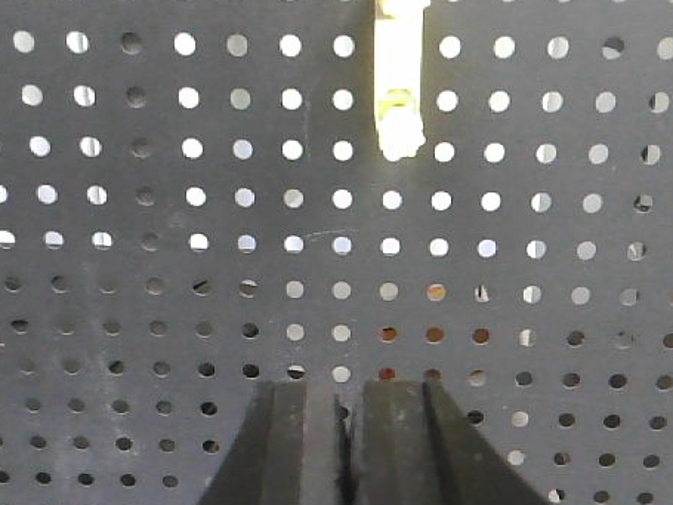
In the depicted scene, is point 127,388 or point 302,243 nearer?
point 302,243

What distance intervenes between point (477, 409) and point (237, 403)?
0.280 feet

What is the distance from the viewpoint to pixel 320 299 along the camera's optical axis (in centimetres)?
24.9

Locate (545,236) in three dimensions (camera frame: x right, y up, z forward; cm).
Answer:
(6.8, 0.5, 23.8)

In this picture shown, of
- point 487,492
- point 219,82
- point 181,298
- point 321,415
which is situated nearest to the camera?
point 487,492

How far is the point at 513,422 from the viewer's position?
0.263m

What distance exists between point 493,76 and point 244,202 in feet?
0.287

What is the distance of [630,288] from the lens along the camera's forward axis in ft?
0.800

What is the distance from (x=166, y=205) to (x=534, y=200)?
11.9 centimetres

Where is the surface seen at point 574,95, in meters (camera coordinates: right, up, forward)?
(0.073, 0.048, 0.222)

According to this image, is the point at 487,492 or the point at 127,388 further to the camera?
the point at 127,388

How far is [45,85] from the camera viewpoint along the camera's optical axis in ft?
0.745

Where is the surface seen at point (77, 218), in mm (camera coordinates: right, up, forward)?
(-85, 11, 242)

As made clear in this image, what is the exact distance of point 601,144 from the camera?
22.7 centimetres

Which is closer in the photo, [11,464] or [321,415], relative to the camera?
[321,415]

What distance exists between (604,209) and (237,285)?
0.403 ft

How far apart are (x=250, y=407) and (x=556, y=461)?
0.199 metres

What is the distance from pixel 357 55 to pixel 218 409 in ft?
0.439

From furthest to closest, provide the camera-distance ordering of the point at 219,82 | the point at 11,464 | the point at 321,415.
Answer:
the point at 11,464, the point at 219,82, the point at 321,415

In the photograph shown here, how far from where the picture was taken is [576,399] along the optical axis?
25.9 centimetres

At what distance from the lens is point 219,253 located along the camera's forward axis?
24.5cm

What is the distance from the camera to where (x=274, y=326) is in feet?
0.832

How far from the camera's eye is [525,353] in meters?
0.253
